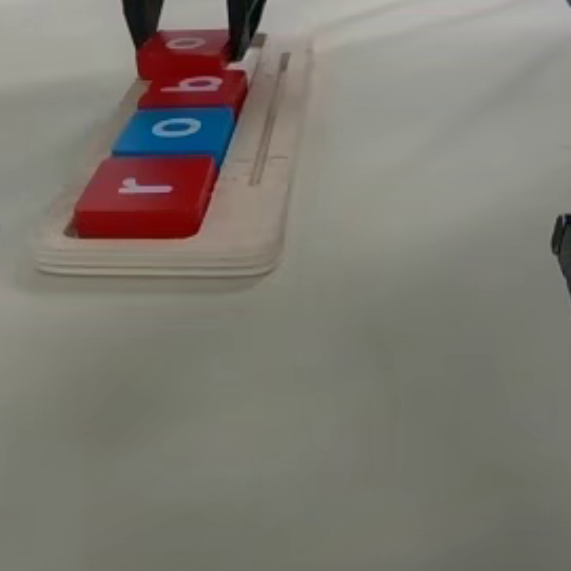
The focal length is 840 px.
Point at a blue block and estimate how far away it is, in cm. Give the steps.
Location: (157, 132)
Edge pixels: (125, 128), (231, 137)
Size in the image = sqrt((231 - 125)**2 + (137 - 128)**2) = 106 px
Physical size ~ 3.2 cm
Depth = focal length * physical size / size in the image = 840 * 3.2 / 106 = 25.4 cm
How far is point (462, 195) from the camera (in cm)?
21.3
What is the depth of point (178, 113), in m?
0.248
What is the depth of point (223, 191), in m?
0.212
